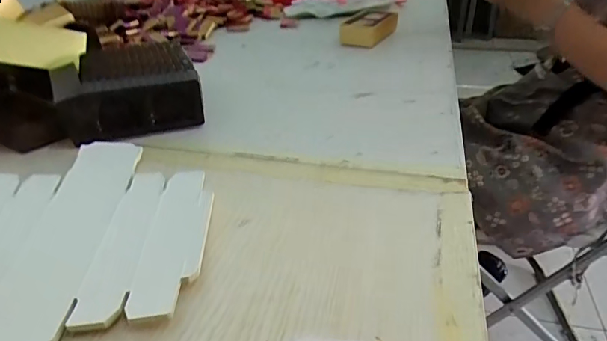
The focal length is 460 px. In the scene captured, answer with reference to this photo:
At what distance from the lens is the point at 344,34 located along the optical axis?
2.410ft

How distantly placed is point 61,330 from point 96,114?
243mm

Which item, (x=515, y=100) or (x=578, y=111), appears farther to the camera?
(x=515, y=100)

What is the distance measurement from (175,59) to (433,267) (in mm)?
346

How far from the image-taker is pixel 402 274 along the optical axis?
0.955ft

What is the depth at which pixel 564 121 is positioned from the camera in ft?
2.520

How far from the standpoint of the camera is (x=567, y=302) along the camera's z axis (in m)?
1.153

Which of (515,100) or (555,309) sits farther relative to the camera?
(555,309)

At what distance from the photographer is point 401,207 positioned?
354mm

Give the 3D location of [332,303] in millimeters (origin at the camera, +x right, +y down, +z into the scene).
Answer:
(17, 79, 270)

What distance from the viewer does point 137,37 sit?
711 millimetres

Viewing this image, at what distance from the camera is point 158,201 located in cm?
36.0

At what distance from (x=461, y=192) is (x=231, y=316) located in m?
0.208

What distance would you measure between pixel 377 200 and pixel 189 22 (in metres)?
0.574

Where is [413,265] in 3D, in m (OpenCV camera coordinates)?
(0.072, 0.062, 0.298)

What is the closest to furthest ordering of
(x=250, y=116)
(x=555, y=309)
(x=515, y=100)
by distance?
(x=250, y=116) → (x=515, y=100) → (x=555, y=309)

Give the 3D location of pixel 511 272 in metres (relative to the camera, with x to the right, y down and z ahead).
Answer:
(0.593, 0.291, 1.298)

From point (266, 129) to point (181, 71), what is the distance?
209 mm

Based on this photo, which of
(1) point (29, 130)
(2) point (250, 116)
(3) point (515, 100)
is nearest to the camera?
(1) point (29, 130)

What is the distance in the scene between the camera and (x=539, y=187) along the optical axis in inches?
28.94

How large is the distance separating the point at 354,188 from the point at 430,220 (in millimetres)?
70

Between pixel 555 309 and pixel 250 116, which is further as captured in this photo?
pixel 555 309

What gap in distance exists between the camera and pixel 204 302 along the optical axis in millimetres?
275
